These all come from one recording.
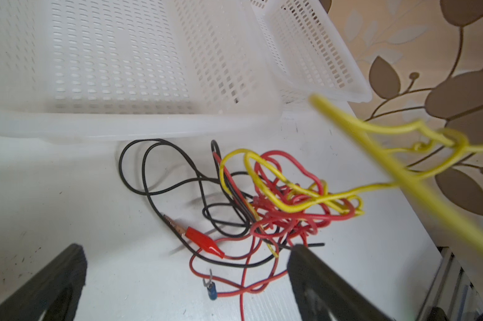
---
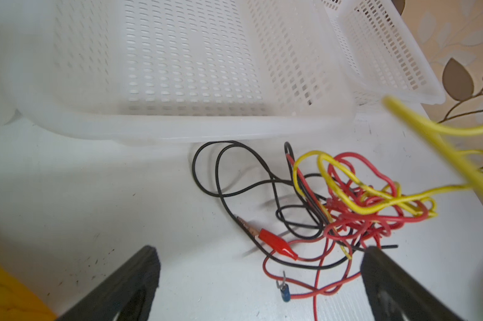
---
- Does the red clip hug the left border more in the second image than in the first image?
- no
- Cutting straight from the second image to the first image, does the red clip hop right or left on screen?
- left
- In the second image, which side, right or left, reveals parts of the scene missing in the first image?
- left
